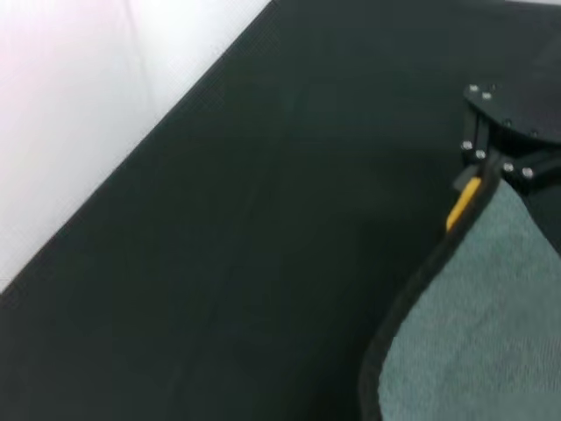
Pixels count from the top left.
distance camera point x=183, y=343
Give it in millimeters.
389mm

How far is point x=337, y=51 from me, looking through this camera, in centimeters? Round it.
70cm

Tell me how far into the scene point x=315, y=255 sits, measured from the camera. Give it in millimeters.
443mm

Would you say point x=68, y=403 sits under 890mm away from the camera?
yes

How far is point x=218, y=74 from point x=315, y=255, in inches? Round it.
13in

